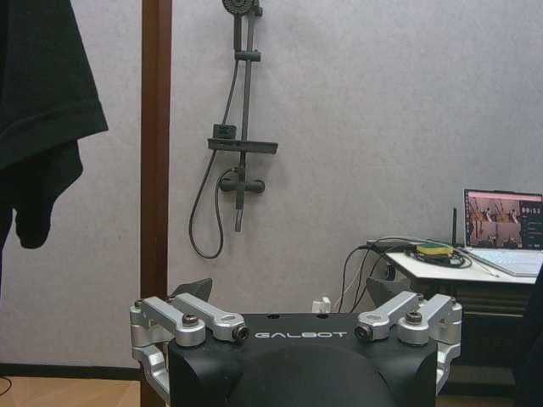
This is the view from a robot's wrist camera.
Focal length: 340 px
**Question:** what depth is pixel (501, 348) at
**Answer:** 128.2 cm

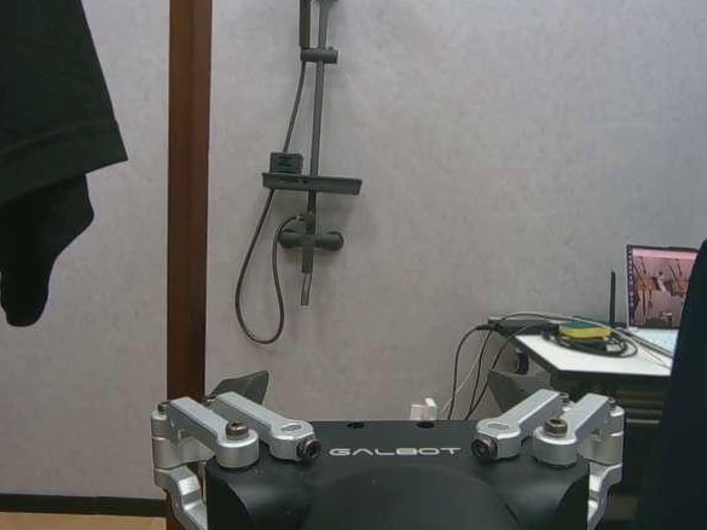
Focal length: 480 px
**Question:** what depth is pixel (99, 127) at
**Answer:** 23.5 cm

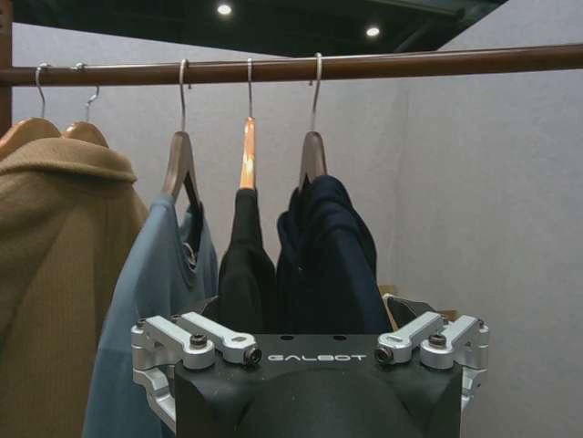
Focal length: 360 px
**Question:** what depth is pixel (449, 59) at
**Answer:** 35.4 cm

